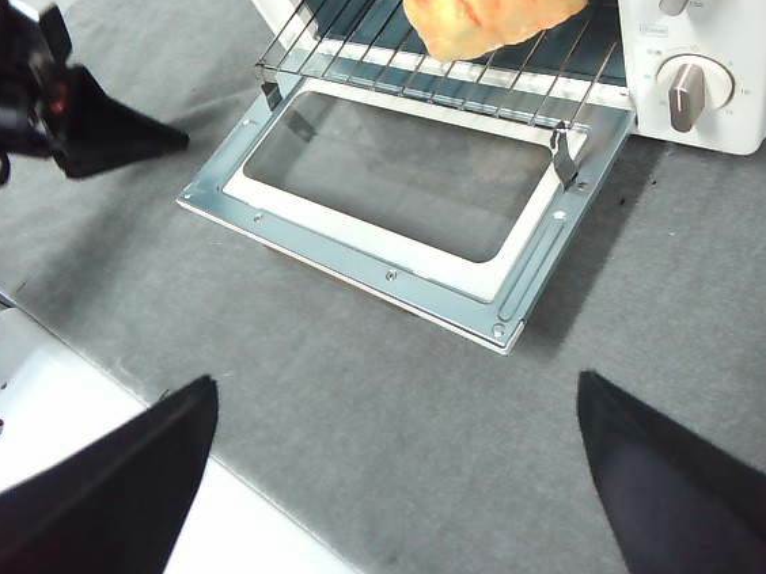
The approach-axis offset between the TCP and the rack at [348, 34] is 17 inches.
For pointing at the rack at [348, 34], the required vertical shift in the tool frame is up.
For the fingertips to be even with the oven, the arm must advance 13 inches.
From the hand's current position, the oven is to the right.
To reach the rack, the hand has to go left.
